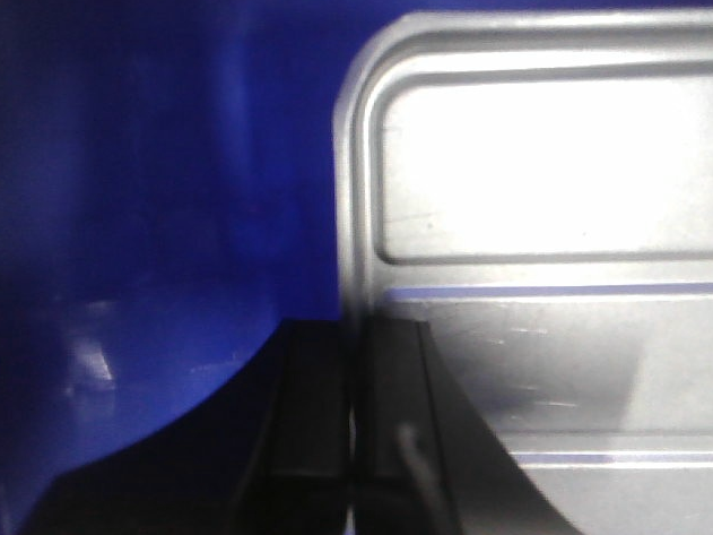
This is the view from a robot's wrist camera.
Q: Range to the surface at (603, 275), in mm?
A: 121mm
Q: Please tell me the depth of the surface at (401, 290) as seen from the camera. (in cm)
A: 11.8cm
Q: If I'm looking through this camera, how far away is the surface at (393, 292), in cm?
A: 11.8cm
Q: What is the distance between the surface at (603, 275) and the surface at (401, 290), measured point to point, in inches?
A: 1.7in
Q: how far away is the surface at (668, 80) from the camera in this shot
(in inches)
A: 4.2in
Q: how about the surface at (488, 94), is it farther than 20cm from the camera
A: no
